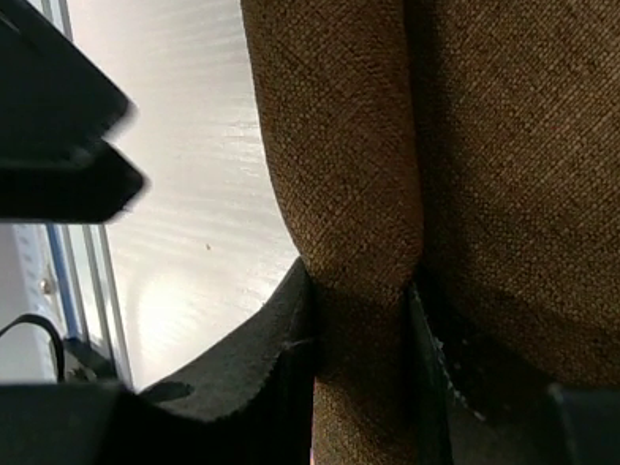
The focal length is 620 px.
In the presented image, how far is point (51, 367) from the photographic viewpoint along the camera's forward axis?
1.224 feet

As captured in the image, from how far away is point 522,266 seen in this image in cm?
12.2

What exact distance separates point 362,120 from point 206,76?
0.338 feet

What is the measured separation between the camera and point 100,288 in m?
0.318

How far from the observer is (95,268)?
1.030 feet

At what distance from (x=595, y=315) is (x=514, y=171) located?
0.031m

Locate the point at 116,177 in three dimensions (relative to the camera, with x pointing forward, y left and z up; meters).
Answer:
(0.131, 0.039, 0.011)

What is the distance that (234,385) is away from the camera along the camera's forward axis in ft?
0.281

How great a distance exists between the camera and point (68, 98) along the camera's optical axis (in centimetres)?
8.6

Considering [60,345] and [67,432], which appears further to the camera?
[60,345]

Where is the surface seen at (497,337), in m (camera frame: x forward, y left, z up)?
(0.129, -0.039, -0.022)

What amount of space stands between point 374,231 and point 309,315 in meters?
0.021

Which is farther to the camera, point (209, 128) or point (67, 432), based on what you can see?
point (209, 128)

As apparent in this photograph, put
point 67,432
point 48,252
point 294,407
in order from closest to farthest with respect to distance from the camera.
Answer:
point 67,432, point 294,407, point 48,252

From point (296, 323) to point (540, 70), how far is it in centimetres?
6.4

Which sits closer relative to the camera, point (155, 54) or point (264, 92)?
point (264, 92)

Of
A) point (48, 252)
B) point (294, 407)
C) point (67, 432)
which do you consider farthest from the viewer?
point (48, 252)

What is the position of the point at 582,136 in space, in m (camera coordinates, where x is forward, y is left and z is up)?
(0.106, -0.048, 0.017)

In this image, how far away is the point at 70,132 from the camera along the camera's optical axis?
8.6 centimetres

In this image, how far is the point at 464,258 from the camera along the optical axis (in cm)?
13.1

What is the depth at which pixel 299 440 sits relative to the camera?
111 mm

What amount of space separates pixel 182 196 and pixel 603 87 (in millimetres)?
166

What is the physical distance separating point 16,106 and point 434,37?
7.9cm
